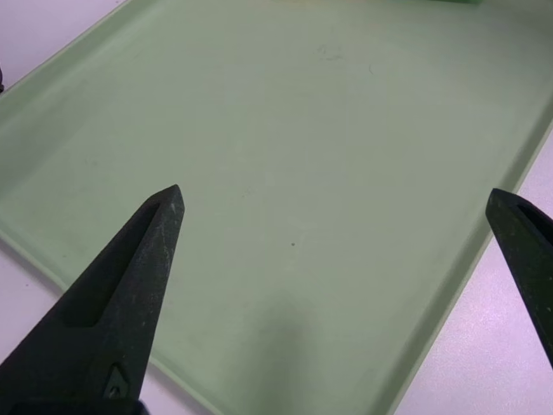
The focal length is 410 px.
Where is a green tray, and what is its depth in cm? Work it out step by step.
Location: (334, 105)
Opposite edges: (85, 33), (481, 251)
Size in pixels = √((481 − 85)² + (251 − 33)²) = 452 px
Actual size ≈ 27.4 cm
Depth = focal length × actual size / size in pixels = 410 × 27.4 / 452 = 24.9 cm
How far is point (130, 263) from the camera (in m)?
0.087
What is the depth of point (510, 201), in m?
0.109
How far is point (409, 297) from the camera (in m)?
0.220
